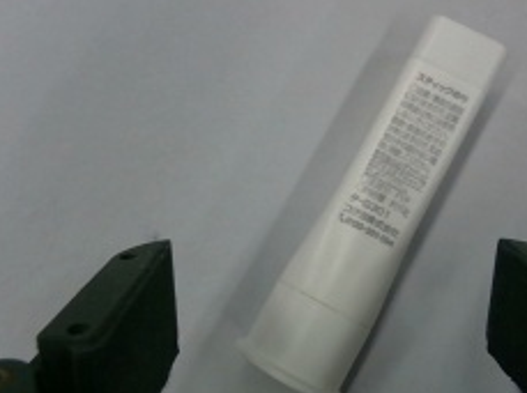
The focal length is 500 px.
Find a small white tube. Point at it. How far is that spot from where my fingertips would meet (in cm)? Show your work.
Where the fingertips would meet: pixel (336, 270), depth ≈ 11.4 cm
Small white tube: pixel (314, 325), depth ≈ 10.5 cm
Ahead = object depth − fingertip depth = 10.5 − 11.4 = -0.9 cm
Right of the fingertips ≈ -0.5 cm
Down from the fingertips ≈ 1.1 cm
Straight-line distance = √(ahead² + right² + down²) = √((-0.9)² + (-0.5)² + 1.1²) = 1.5 cm
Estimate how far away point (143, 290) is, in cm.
8.0
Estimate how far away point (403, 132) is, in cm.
11.0
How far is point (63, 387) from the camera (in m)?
0.06
